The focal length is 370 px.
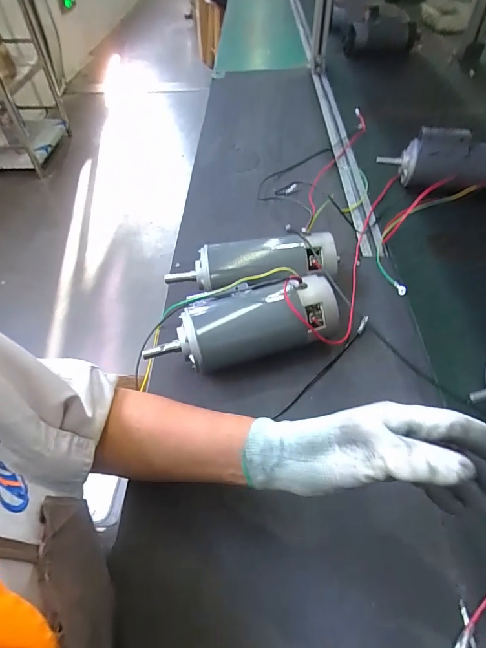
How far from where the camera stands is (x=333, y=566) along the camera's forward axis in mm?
331

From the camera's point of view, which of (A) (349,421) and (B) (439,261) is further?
(B) (439,261)

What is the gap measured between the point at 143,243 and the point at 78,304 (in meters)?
0.447

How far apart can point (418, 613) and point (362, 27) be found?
4.900 ft

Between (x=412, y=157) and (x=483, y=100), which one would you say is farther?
(x=483, y=100)

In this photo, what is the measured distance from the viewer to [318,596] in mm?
319

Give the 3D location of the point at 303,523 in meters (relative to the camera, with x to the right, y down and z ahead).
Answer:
(0.057, 0.187, 0.351)

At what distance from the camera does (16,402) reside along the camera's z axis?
0.240 meters

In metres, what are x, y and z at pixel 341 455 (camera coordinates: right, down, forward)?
(0.065, 0.087, 0.248)

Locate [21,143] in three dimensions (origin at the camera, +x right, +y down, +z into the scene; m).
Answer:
(-1.310, -1.069, 2.218)

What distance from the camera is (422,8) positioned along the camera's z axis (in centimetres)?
141.8

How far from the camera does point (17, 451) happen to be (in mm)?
250

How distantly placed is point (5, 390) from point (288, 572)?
0.276 m

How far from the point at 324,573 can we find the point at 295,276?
11.60 inches

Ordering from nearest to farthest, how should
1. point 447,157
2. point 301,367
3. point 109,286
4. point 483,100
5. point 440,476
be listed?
point 440,476, point 301,367, point 447,157, point 483,100, point 109,286

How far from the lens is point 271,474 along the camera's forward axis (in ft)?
0.908

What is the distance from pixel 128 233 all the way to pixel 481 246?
68.32 inches

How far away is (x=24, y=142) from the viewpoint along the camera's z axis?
7.270ft

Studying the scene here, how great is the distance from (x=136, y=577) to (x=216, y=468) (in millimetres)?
125

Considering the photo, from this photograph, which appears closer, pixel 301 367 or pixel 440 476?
pixel 440 476

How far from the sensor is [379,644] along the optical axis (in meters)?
0.300

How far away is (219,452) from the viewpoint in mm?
296

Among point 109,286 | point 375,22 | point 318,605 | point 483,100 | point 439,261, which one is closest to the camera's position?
point 318,605
